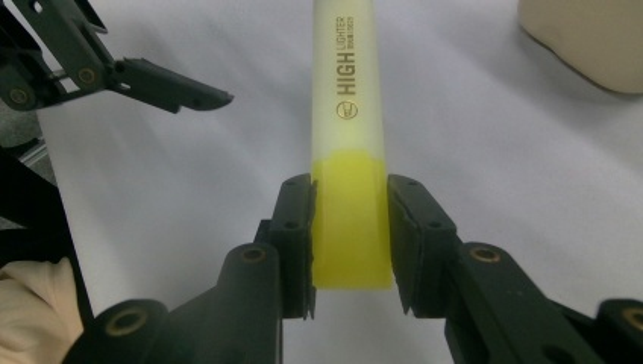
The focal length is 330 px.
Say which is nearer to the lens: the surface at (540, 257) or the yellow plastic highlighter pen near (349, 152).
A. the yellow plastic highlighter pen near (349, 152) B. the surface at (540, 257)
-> A
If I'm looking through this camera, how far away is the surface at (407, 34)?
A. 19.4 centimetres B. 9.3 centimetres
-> A
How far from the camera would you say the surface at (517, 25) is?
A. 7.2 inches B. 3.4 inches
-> A
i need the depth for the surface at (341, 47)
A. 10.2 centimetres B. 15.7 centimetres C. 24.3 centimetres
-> A
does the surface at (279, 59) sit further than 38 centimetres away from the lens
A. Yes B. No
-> B
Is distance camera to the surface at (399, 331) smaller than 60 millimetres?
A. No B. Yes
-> A
